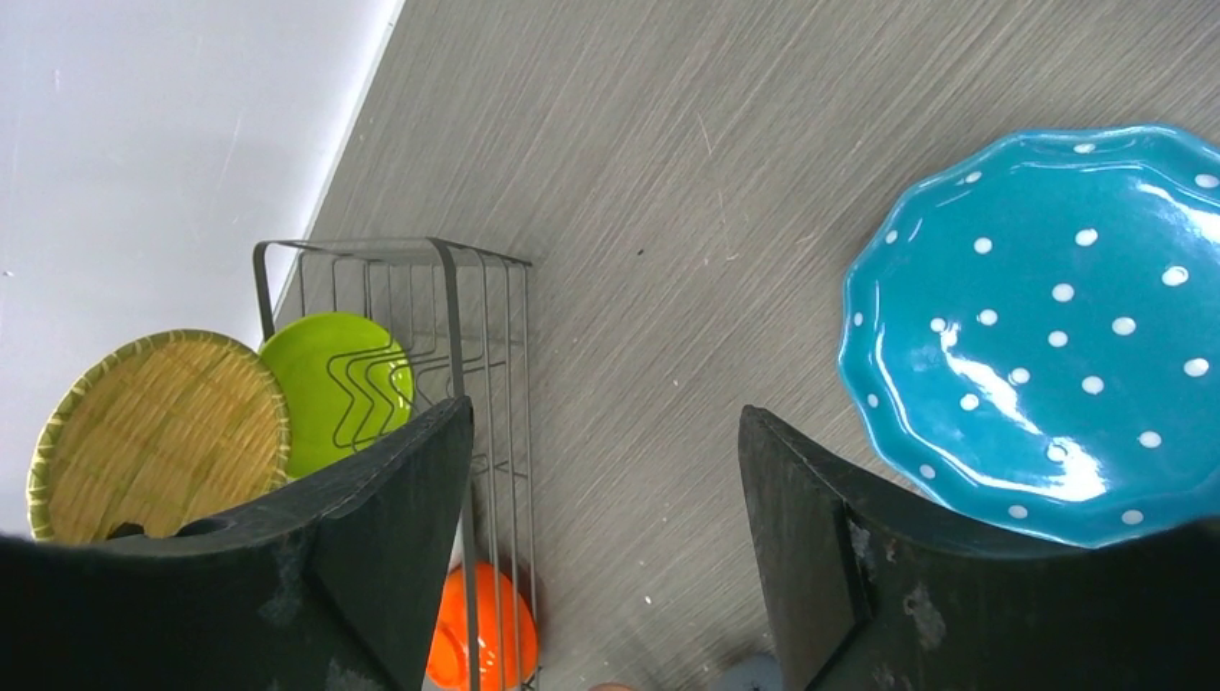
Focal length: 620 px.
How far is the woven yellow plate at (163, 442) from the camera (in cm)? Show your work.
Real span ≈ 15.5 cm
Edge pixels: (37, 444), (287, 423)
Apparent span = √((287 - 37)² + (444 - 423)²) = 251 px
Distance from the camera = focal length · real span / apparent span = 620 · 15.5 / 251 = 38.3 cm
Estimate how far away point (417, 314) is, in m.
0.586
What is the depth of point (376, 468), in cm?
10.0
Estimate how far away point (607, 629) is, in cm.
50.2
